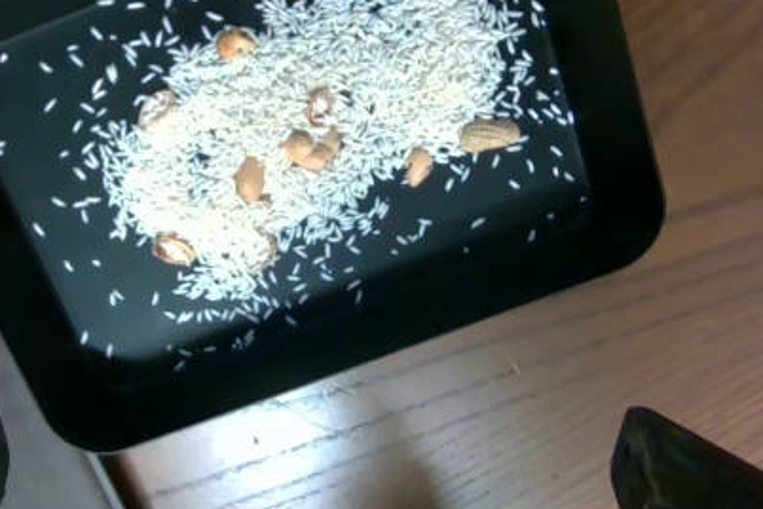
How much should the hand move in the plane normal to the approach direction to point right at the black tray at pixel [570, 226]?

Go 12.6 centimeters right and 4.6 centimeters down.

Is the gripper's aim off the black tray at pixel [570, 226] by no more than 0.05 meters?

nope

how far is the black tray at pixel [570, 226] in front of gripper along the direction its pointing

19.5 centimeters or so.

